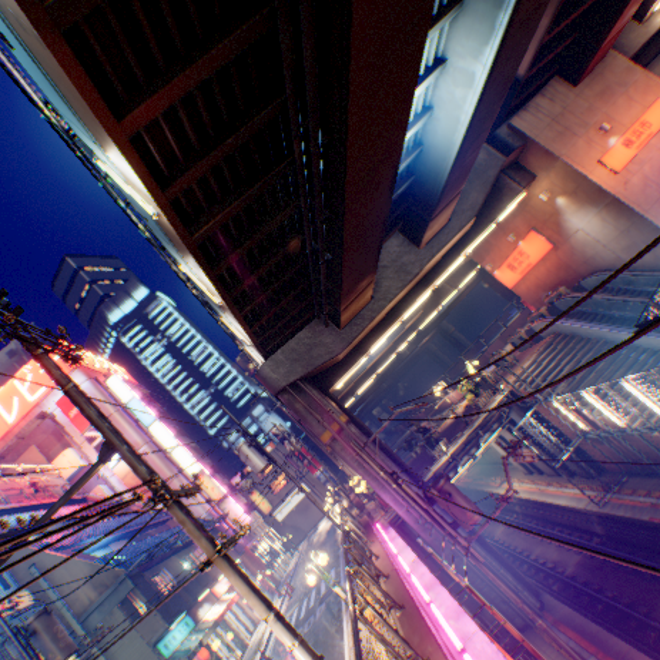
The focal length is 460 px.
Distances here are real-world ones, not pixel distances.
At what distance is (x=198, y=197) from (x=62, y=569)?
19.6 m

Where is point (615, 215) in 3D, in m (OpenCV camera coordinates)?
(13.39, -5.29, 23.26)

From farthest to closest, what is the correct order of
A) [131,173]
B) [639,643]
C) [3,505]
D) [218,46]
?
[3,505]
[639,643]
[131,173]
[218,46]

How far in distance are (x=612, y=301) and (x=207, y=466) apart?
4752 centimetres

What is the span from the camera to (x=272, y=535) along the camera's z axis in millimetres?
53379

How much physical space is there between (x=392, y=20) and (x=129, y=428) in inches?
1690

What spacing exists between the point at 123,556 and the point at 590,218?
29.1 metres

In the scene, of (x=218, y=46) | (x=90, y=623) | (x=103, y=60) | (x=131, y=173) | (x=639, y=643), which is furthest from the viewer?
(x=90, y=623)

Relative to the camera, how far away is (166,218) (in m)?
8.76

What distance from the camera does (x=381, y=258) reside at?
22203 mm

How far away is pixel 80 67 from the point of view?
5.60m

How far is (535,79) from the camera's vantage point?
2388 cm

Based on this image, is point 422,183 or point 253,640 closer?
point 422,183

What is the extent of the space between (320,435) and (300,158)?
13.4 m

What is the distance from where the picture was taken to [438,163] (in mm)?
16743

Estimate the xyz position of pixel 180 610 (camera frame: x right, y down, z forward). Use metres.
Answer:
(-7.26, 13.57, 20.58)

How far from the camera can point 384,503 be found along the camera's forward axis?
2437 centimetres

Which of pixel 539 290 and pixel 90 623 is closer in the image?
pixel 90 623

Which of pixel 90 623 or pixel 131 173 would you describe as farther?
pixel 90 623

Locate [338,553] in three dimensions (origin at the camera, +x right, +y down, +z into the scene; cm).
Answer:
(45, 1425, 2810)

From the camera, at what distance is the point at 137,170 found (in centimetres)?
738

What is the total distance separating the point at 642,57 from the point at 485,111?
60.5 feet

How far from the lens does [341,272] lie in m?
15.1
